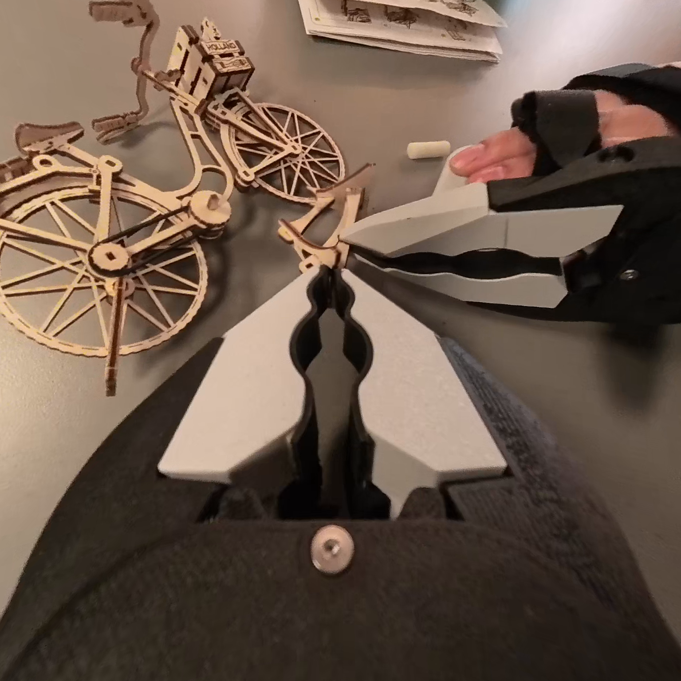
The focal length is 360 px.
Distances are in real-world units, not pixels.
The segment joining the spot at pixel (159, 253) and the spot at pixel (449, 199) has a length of four inches.
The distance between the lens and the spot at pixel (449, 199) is five inches.
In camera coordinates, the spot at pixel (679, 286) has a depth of five inches.
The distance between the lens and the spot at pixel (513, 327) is eight inches.
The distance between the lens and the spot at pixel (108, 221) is five inches.
